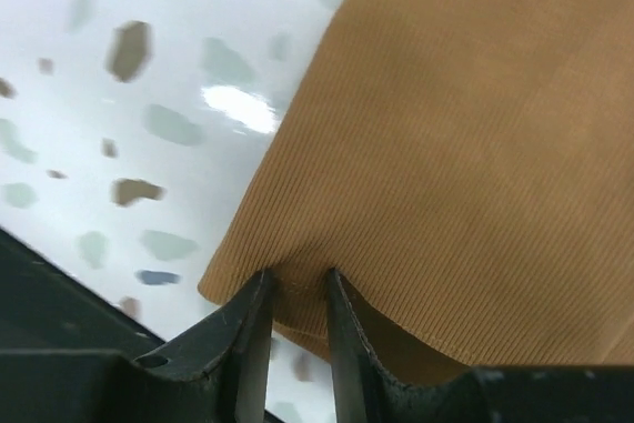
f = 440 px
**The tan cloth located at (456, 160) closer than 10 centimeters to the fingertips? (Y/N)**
Y

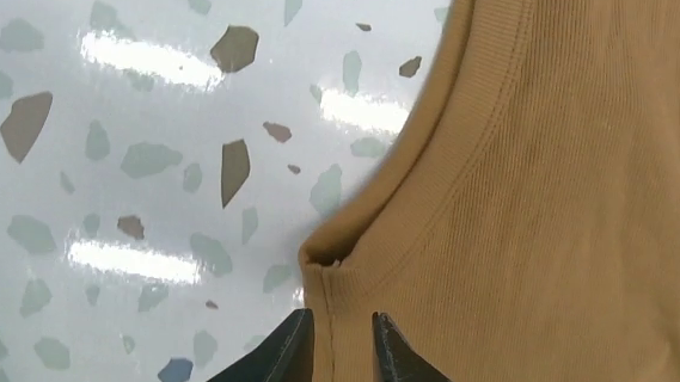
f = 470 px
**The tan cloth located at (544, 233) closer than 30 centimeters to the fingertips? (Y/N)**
Y

